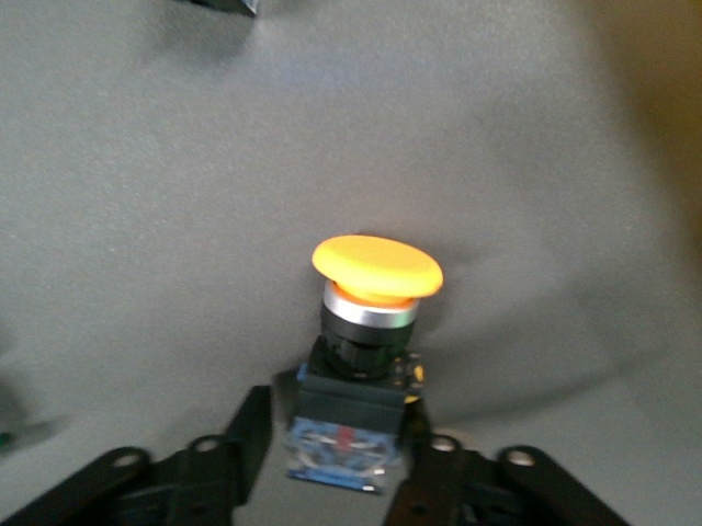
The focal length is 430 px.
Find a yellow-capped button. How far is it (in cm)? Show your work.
Position in the image: (381, 271)
Opposite edges: (312, 262), (442, 280)
Apparent size = √((442 - 312)² + (280 - 262)²) = 131 px
Physical size ≈ 3.9 cm
Distance from the camera = focal length × physical size / apparent size = 430 × 3.9 / 131 = 12.8 cm
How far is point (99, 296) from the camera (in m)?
0.156
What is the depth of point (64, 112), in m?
0.140
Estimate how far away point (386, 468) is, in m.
0.133
